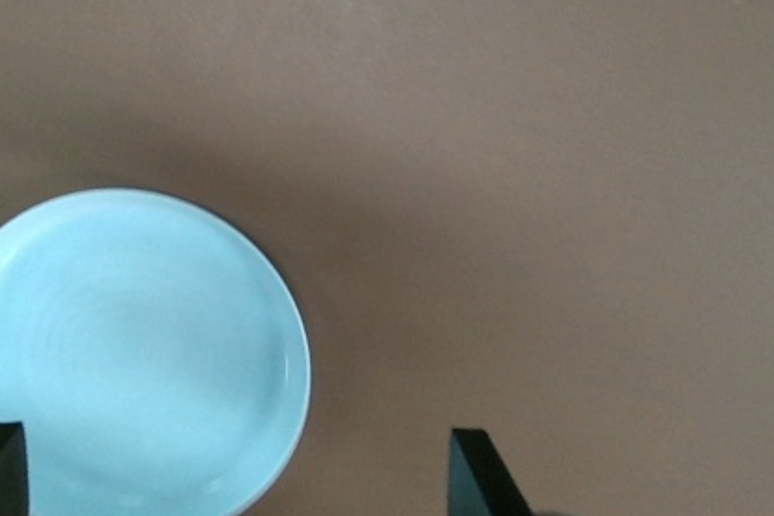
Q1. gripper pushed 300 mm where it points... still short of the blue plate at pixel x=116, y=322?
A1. No

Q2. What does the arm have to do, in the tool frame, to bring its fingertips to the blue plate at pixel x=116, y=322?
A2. Left: 77 mm, down: 33 mm, forward: 199 mm

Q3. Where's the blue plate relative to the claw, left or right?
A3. Left

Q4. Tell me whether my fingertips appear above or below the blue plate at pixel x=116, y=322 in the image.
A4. Below

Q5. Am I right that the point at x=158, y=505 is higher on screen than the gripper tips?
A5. No

